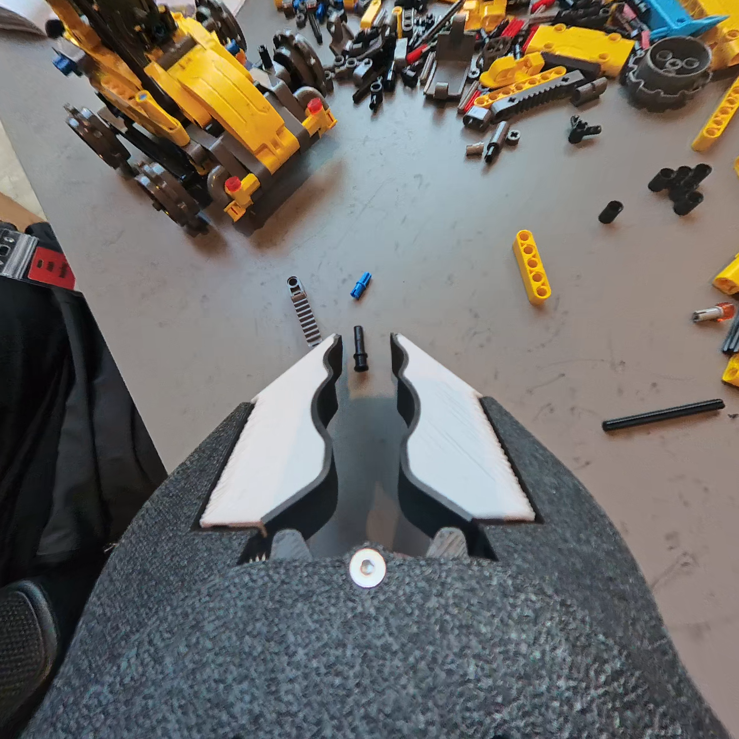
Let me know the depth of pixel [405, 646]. 4.3 cm
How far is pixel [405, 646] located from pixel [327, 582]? 1.4 cm
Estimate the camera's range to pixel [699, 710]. 4.3 cm
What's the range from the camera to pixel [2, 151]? 132.2 cm
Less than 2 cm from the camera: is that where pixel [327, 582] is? no
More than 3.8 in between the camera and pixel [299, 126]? yes
